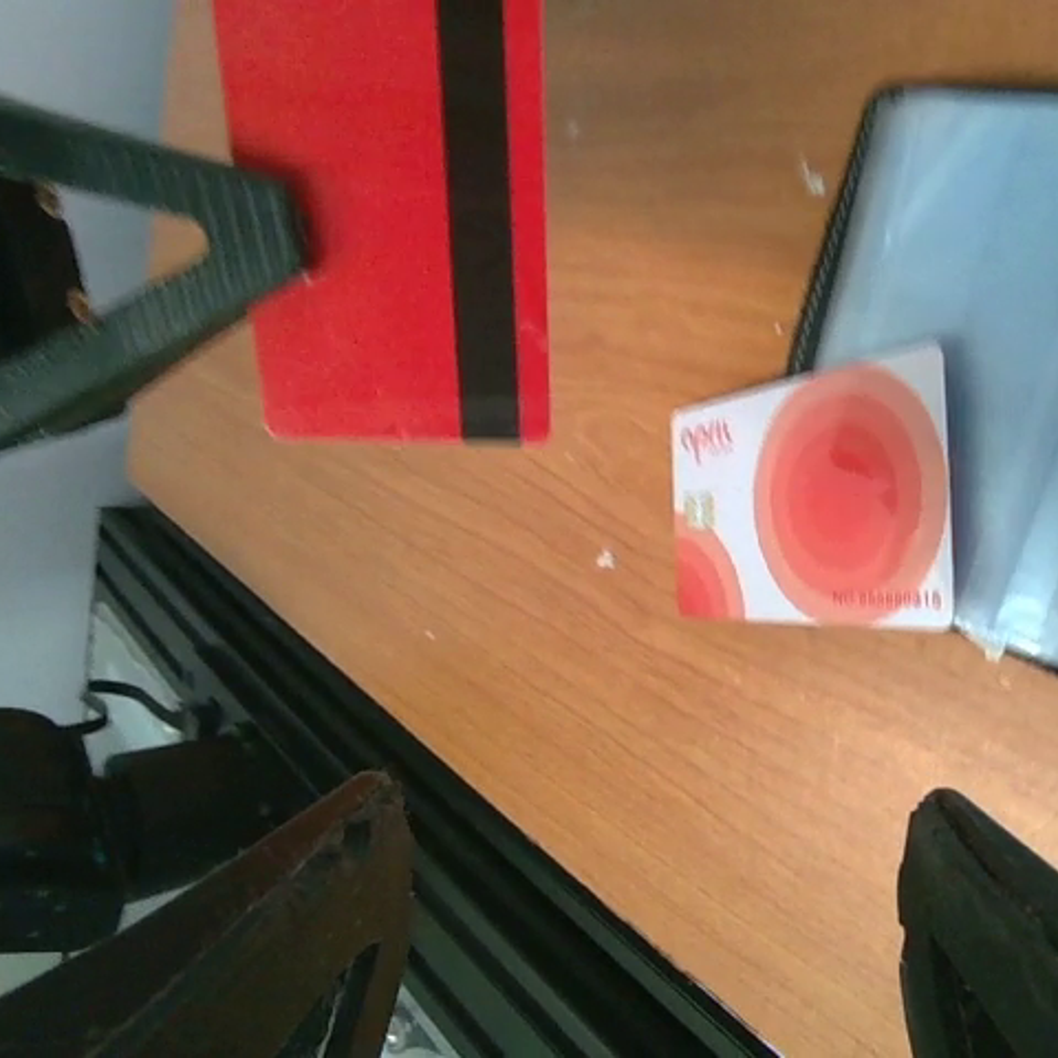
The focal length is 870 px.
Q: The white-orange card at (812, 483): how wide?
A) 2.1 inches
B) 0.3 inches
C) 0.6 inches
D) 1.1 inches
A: A)
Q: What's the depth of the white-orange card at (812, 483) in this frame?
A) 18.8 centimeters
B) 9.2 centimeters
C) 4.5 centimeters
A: A)
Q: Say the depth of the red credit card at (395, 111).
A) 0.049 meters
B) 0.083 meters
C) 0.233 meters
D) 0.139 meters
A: D)
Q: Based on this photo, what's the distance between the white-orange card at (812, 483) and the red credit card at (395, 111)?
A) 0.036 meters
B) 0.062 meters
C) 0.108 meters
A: C)
